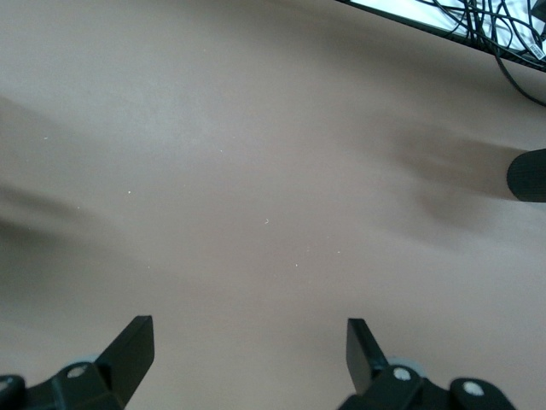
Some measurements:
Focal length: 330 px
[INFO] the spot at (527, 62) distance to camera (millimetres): 600
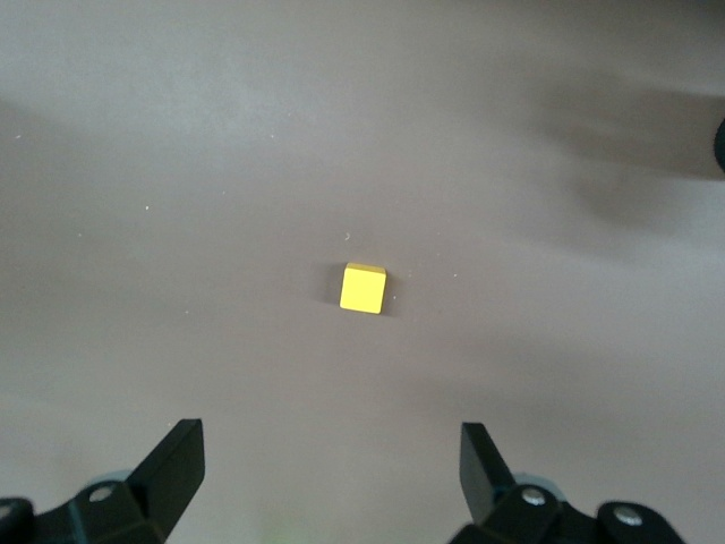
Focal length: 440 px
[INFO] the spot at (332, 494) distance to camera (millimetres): 634
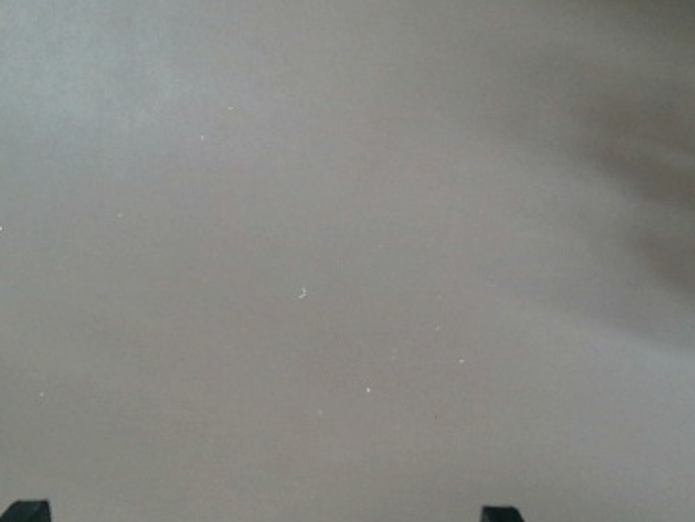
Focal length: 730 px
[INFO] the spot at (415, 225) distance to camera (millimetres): 623
